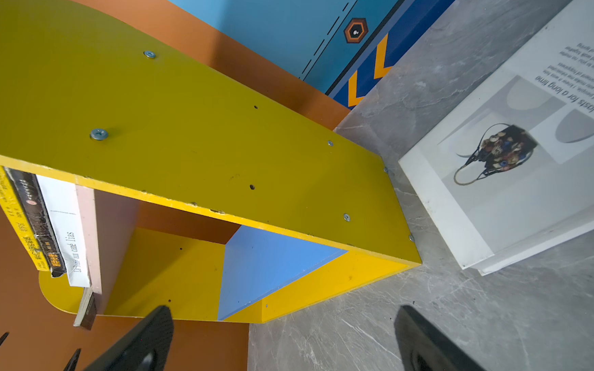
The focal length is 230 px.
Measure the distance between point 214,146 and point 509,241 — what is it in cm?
30.4

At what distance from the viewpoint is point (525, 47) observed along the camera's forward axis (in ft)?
0.895

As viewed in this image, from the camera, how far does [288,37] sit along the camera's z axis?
1.514ft

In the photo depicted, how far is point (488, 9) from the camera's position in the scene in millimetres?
363

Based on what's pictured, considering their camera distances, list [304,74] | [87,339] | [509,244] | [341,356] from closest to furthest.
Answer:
[509,244], [341,356], [304,74], [87,339]

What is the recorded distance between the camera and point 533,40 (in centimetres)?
26.8

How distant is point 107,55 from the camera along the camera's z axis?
21.3 centimetres

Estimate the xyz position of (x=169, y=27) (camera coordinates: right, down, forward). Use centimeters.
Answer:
(-24.8, -28.6, 42.9)

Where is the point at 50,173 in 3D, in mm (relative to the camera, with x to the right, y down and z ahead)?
(-168, -7, 145)

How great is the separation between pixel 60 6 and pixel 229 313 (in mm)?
560

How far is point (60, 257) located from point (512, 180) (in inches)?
19.44

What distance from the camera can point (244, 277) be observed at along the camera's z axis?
20.40 inches

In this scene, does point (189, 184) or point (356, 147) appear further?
point (356, 147)

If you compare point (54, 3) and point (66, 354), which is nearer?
point (54, 3)

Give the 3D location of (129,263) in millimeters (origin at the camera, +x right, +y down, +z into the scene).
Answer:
(-416, 181, 538)

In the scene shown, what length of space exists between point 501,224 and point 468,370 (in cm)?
24.2

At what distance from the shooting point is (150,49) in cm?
25.3

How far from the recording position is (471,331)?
277 mm

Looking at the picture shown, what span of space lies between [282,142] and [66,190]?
0.216m

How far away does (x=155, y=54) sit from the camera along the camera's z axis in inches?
9.87

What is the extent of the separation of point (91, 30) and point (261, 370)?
0.738 metres

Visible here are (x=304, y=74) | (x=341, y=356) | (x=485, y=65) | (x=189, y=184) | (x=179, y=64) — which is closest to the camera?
(x=189, y=184)

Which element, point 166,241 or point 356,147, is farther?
point 166,241
